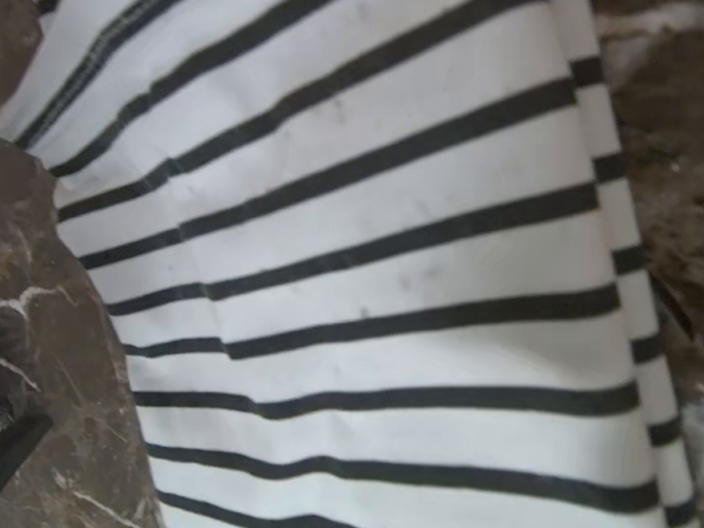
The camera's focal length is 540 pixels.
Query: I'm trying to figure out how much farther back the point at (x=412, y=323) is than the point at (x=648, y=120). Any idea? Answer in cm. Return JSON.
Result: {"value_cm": 2.9}
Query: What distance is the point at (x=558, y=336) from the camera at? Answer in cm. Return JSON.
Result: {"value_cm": 10.7}
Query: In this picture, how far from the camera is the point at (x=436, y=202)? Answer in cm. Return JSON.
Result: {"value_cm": 11.8}
